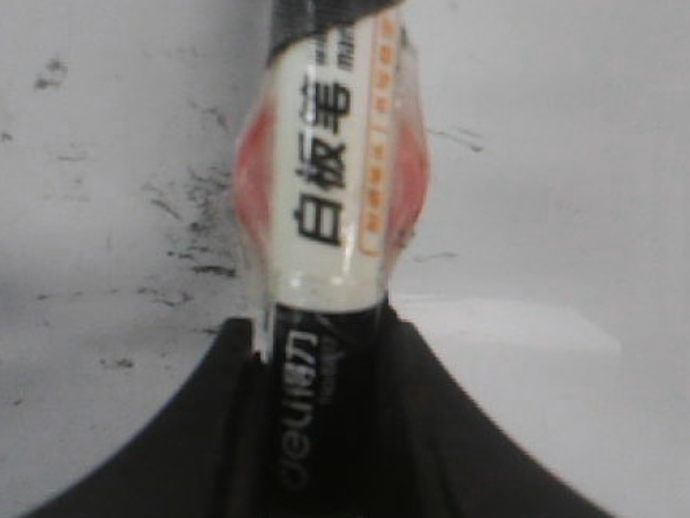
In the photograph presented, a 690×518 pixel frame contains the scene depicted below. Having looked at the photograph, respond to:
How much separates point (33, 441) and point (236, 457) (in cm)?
11.5

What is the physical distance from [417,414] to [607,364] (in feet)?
0.322

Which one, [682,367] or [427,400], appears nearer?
[427,400]

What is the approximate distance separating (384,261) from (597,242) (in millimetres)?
68

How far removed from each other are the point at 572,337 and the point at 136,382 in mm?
98

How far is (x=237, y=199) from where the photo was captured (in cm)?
11.6

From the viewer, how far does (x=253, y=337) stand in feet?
0.395

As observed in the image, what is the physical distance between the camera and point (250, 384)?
0.357ft

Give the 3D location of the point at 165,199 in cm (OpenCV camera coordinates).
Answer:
(-3.6, -1.2, 15.2)

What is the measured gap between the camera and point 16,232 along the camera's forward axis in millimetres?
154

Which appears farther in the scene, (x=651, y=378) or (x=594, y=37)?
(x=651, y=378)

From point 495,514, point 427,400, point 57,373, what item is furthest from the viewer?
point 57,373

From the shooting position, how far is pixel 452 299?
0.167 meters

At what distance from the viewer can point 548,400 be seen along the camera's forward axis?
0.603ft

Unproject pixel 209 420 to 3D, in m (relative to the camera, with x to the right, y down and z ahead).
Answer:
(-0.016, 0.019, 0.091)

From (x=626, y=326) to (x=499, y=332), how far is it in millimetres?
27

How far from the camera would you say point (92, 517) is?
6.9 centimetres

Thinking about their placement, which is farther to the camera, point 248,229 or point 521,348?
point 521,348

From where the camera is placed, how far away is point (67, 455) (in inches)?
7.42

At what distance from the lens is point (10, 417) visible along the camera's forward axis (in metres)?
0.181

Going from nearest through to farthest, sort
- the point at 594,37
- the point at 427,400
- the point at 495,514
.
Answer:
1. the point at 495,514
2. the point at 427,400
3. the point at 594,37

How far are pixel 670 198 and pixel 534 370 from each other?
4.9 centimetres

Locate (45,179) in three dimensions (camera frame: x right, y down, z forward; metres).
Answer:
(-0.058, -0.015, 0.148)
